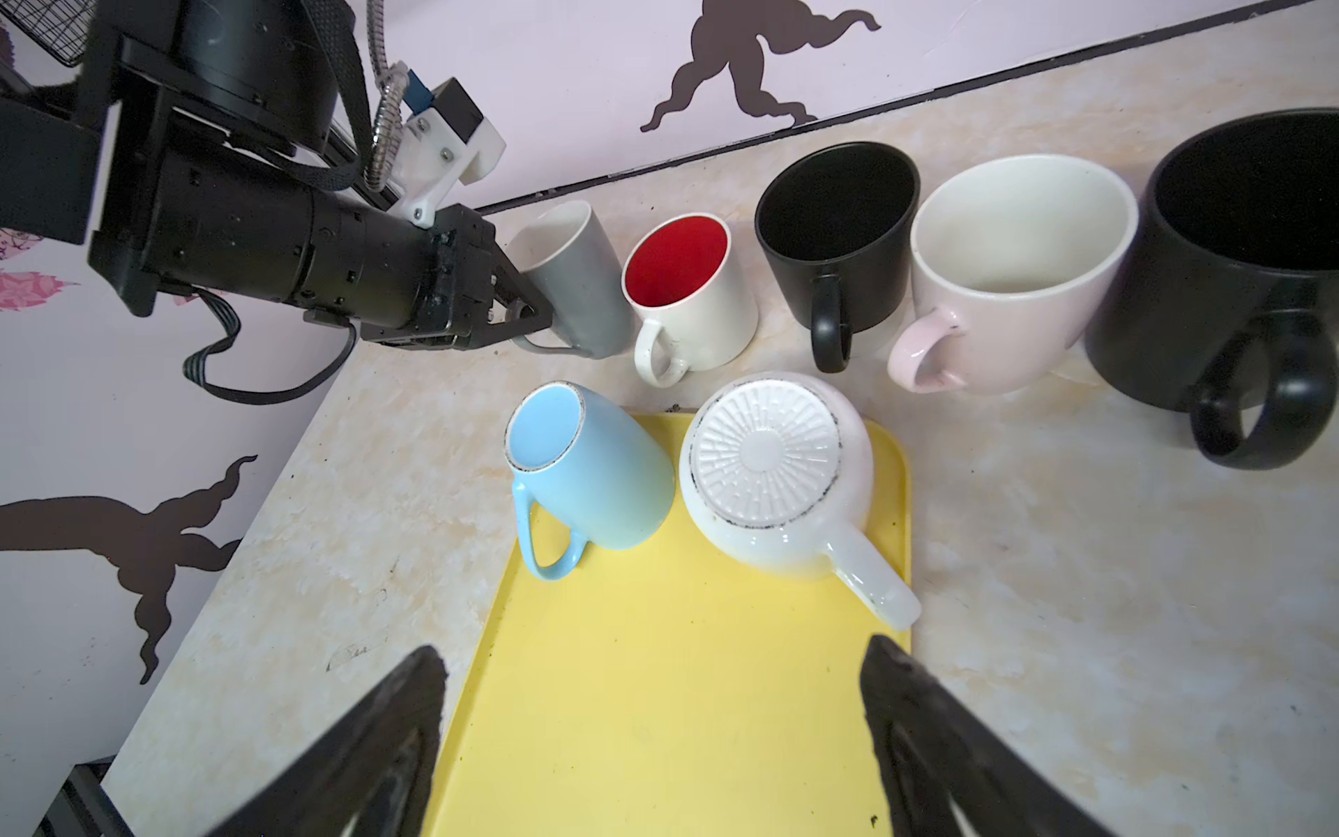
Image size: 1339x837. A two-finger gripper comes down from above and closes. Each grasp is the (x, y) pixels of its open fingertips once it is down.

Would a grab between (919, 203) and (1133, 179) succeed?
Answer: No

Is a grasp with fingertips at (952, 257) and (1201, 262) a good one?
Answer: No

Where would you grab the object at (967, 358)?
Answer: [[898, 292], [1128, 297]]

